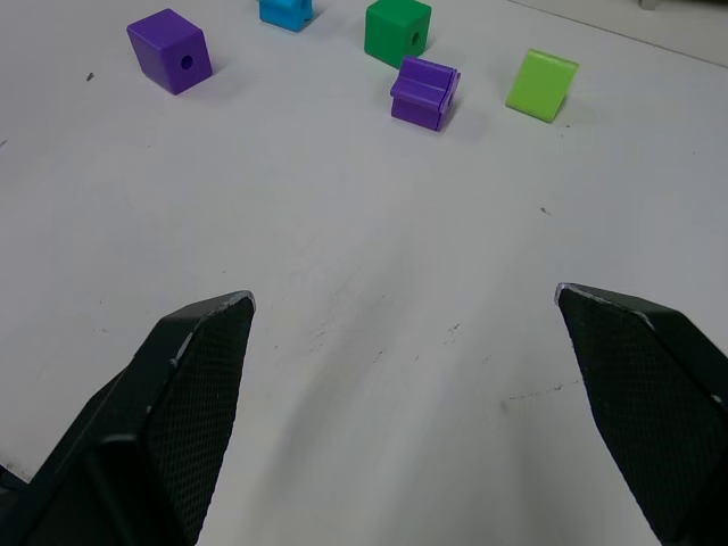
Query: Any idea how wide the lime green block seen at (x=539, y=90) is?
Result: 2.8 cm
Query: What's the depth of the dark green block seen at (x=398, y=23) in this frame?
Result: 25.3 cm
